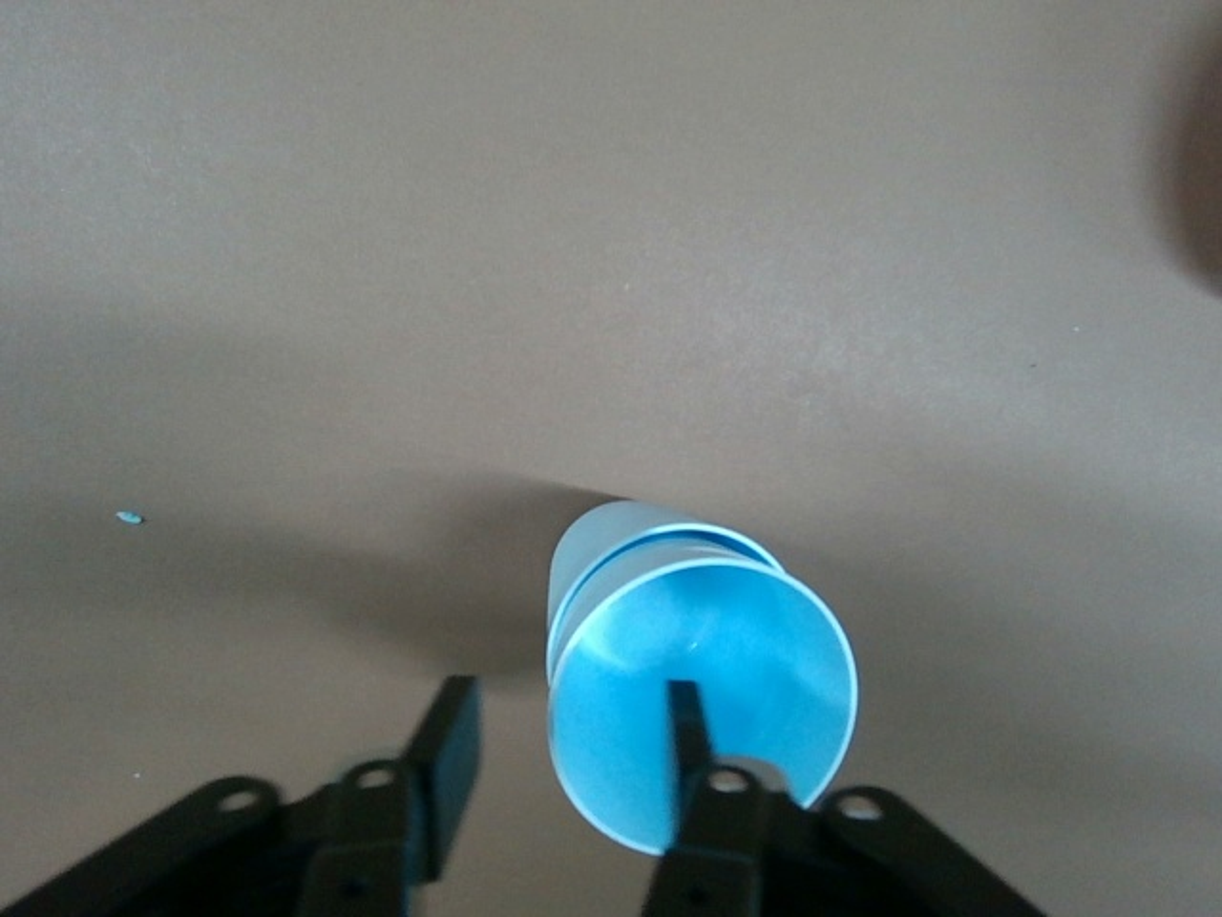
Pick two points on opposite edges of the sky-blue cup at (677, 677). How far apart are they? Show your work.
True size ≈ 7.6 cm
Edge pixels: (548, 677), (854, 677)
Size in the image = 854 - 548 = 306 px
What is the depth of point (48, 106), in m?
0.228
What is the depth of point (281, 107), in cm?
24.0
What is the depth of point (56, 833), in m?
0.264
